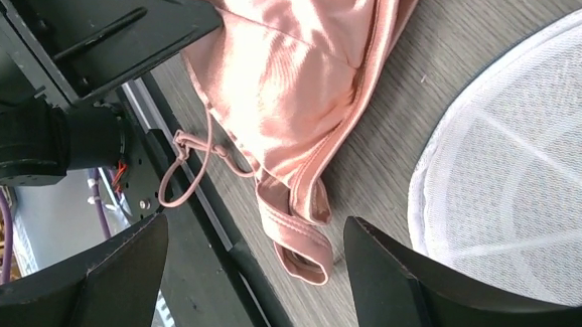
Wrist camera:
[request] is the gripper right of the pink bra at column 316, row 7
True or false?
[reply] False.
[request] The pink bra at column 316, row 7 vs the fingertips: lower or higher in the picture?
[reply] In the picture, the pink bra at column 316, row 7 appears higher than the fingertips.
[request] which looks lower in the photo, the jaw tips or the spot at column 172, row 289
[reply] In the photo, the spot at column 172, row 289 appears lower than the jaw tips.
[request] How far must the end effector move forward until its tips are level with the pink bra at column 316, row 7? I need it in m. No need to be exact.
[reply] About 0.09 m along the axis.
